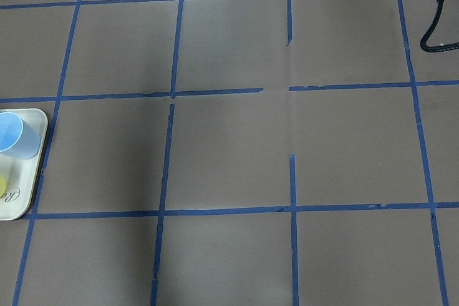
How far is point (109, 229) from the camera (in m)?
0.789
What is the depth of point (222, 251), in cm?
76.3
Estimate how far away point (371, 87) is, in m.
0.875
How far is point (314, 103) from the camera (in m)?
0.867
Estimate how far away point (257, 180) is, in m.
0.808
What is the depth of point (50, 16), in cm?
99.2
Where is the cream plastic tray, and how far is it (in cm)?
(20, 174), 83.5 cm
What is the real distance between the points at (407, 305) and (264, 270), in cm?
24.0
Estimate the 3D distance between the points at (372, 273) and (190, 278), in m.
0.309
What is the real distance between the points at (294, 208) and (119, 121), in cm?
39.0
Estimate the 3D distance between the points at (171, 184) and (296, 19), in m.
0.432
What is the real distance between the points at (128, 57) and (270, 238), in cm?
48.7
